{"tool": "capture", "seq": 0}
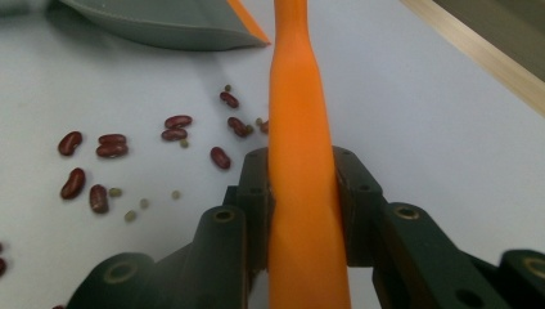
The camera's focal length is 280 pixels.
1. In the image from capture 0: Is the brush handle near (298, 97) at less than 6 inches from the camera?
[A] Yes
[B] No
A
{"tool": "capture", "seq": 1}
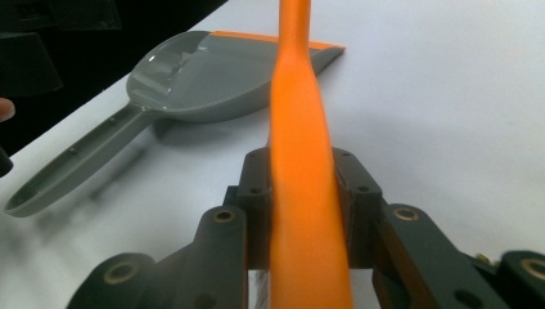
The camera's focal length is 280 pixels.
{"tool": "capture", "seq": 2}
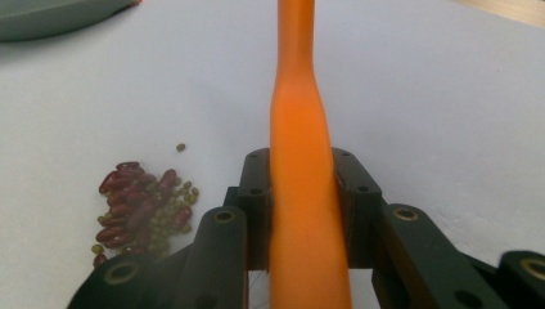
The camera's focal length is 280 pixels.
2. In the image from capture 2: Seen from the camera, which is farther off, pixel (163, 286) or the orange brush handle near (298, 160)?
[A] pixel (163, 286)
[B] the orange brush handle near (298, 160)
B
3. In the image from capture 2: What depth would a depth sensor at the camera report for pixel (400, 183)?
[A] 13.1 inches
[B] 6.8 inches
B
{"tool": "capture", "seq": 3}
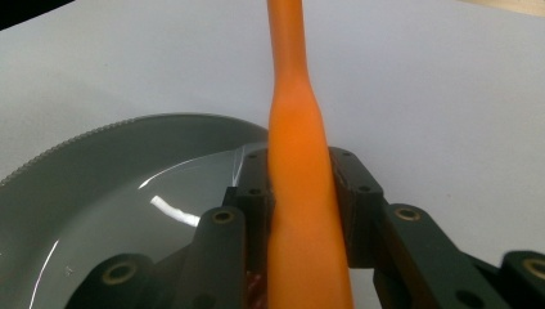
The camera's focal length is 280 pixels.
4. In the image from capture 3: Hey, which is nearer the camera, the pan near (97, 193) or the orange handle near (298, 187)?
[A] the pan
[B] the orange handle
B
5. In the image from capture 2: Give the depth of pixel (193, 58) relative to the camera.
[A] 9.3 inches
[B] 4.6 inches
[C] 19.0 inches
A
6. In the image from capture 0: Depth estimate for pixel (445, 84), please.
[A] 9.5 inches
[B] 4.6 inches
A
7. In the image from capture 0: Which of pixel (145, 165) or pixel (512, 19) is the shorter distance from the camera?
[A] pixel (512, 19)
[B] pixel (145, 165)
B
